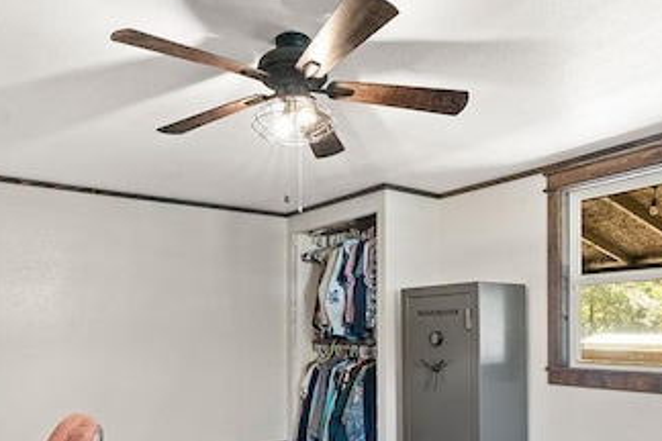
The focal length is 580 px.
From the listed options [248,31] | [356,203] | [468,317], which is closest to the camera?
[248,31]

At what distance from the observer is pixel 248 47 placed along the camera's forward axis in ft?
7.51

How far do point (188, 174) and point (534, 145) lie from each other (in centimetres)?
229

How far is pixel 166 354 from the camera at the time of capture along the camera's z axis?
470cm

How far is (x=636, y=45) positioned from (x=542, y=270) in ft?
6.30

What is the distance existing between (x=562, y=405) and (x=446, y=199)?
1.82m

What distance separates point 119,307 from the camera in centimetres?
453

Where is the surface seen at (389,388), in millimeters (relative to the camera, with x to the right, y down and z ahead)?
(442, 1291, 4303)

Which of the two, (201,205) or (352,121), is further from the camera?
(201,205)

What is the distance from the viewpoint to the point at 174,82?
2.59m

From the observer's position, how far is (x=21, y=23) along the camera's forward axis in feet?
6.94

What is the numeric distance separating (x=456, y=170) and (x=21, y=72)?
2681 millimetres

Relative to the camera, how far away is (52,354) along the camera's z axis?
417 centimetres

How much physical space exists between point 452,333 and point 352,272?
114cm

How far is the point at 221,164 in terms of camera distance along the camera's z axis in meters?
3.91

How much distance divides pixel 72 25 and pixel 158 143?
1354mm

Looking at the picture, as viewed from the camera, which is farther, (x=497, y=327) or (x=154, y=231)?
(x=154, y=231)

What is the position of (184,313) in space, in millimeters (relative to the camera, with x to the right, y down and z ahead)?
(-1231, 801, 4861)

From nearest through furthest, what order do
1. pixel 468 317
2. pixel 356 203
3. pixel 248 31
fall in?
1. pixel 248 31
2. pixel 468 317
3. pixel 356 203

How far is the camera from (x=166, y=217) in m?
4.87

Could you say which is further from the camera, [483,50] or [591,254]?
[591,254]

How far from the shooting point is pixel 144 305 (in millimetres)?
4654

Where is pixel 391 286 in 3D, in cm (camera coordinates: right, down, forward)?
(46, 52, 437)
